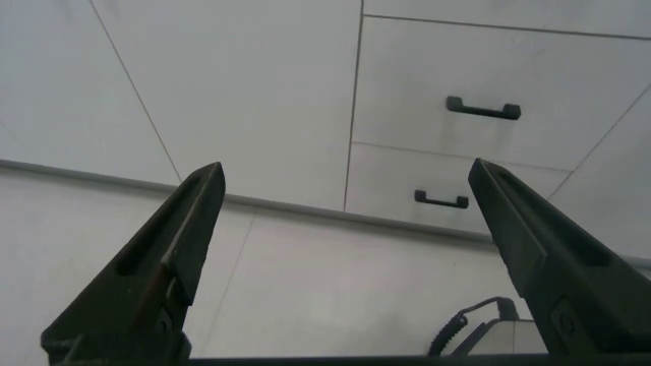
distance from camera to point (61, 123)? Around 68.6 centimetres.
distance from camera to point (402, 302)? Around 74.5 centimetres.
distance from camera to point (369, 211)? Around 74.6 centimetres.
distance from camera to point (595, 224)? Around 66.3 centimetres.
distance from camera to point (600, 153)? Around 52.7 centimetres.
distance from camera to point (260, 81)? Around 52.6 centimetres.
